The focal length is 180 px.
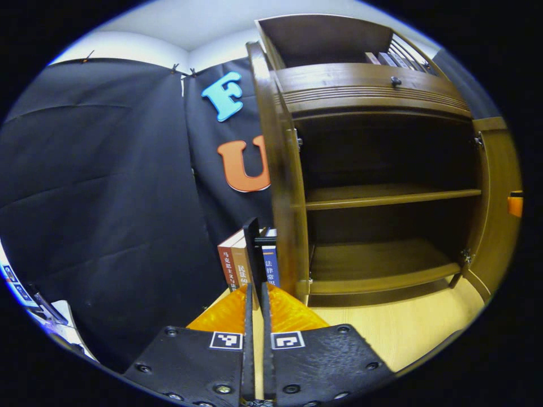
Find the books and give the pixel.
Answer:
[246,261]

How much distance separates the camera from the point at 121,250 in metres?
0.48

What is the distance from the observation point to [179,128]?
2.362ft

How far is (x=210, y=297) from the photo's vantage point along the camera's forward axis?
82.0 cm

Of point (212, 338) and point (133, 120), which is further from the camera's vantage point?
point (133, 120)

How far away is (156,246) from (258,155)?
24.29 inches

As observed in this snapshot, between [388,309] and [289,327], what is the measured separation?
0.53 meters

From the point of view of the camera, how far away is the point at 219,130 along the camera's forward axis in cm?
78.8

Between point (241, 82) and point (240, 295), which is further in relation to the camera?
point (241, 82)

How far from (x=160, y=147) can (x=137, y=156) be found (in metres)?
0.12

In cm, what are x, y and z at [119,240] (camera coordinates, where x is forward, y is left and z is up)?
(47.7, 55.9, -15.4)

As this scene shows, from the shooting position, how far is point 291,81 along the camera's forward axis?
0.30m

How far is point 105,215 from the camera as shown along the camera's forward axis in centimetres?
43.7

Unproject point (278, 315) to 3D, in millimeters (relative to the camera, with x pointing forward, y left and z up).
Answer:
(86, -5, -73)

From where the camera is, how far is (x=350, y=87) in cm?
26.9

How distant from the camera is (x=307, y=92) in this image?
29.0 cm

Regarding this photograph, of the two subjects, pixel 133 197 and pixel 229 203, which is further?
pixel 229 203

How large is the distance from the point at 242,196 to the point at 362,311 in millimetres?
715
